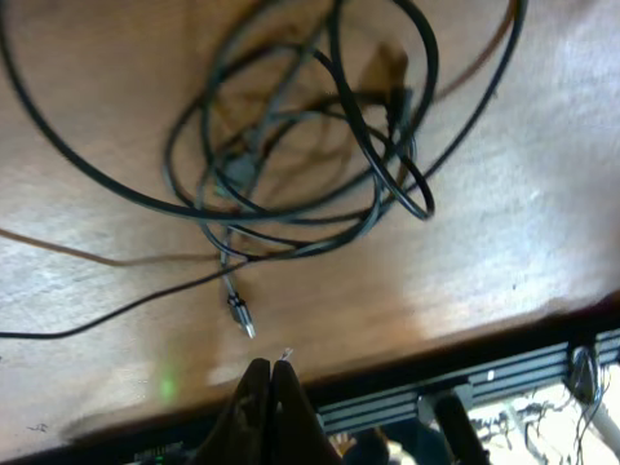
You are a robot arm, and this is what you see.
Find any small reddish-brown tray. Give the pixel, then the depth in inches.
small reddish-brown tray not found

Where in the image can you see a small plug?
240,314

